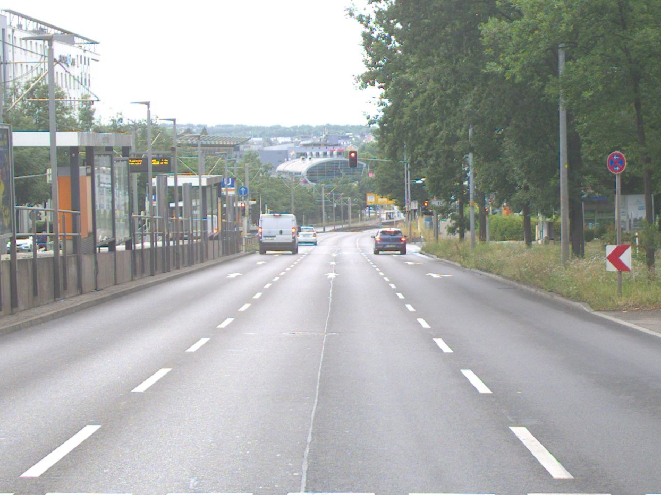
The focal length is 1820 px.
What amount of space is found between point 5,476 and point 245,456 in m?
1.88

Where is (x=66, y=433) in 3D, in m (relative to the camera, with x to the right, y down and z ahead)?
(-2.01, 1.41, 13.89)

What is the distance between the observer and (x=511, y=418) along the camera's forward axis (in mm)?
15116

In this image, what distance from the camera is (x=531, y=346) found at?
24641mm

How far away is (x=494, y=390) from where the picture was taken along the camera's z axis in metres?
17.9

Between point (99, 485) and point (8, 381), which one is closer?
point (99, 485)

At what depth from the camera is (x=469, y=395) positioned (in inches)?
674

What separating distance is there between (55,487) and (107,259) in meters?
29.8

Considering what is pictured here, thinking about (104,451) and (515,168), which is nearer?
(104,451)

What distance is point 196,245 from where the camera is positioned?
64122 mm

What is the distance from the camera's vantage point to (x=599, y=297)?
35490mm

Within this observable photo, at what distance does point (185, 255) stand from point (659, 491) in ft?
157

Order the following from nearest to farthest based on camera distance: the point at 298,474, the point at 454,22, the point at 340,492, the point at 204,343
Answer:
1. the point at 340,492
2. the point at 298,474
3. the point at 204,343
4. the point at 454,22

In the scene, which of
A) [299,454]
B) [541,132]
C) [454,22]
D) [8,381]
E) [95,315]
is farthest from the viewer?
[541,132]

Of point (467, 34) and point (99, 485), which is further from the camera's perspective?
point (467, 34)

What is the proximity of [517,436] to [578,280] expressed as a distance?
26.2 meters

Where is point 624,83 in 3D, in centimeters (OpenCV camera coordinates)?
(605, -337, 3753)

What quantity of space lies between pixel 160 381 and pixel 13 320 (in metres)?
10.3

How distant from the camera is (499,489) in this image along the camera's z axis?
11019mm

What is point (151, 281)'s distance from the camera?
1778 inches

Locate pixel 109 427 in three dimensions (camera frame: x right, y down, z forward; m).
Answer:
(-1.75, 1.41, 14.40)

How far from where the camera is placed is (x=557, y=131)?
47.6 m

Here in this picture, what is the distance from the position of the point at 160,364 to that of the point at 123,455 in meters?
8.43
